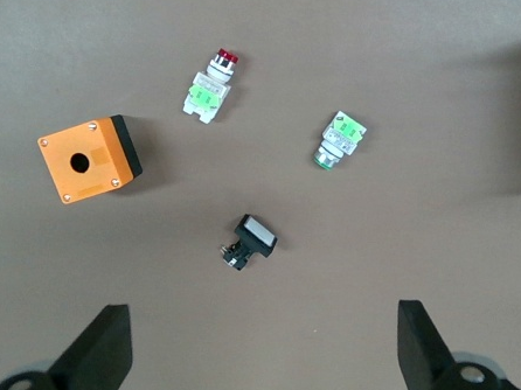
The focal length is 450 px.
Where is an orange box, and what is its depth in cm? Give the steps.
Pixel: (90, 159)
Edge pixels: (79, 124), (102, 193)
Span in the image = sqrt((102 - 79)**2 + (193 - 124)**2) = 73 px
Real span ~ 7.7 cm
Distance from the camera = focal length * real span / span in the image = 450 * 7.7 / 73 = 47.5 cm
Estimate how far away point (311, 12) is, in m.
0.51
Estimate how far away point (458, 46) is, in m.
0.51
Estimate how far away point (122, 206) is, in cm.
55.7
